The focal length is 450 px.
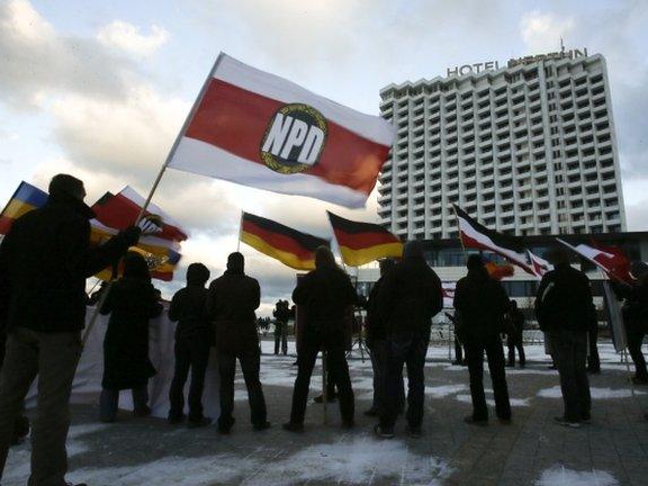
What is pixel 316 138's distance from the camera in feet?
18.4

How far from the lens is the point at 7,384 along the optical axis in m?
2.85

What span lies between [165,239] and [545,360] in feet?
35.1

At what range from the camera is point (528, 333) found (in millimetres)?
31690

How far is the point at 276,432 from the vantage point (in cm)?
456

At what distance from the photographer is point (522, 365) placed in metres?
11.0

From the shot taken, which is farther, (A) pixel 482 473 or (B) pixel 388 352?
(B) pixel 388 352

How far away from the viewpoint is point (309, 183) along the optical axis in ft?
17.7

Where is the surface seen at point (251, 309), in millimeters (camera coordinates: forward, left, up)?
(4949, 770, -719)

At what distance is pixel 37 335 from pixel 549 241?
64049 millimetres

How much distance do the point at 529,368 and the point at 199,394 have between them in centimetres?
852

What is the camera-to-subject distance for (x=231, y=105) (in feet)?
16.6

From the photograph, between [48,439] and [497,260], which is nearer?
[48,439]

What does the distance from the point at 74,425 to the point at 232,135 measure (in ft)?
11.4

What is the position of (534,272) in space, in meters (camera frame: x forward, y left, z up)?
(11.11, -5.37, -0.76)

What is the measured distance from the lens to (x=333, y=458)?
3569 mm

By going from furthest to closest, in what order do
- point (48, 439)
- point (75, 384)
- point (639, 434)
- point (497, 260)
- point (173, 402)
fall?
point (497, 260) → point (75, 384) → point (173, 402) → point (639, 434) → point (48, 439)

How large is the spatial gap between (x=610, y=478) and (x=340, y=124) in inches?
181

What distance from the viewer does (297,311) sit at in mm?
5337

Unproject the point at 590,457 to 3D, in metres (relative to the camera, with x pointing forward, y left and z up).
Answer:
(3.49, -2.15, -1.73)

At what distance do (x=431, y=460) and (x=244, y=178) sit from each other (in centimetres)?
329

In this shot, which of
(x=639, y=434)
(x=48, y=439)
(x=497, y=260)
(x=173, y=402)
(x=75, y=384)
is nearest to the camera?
(x=48, y=439)
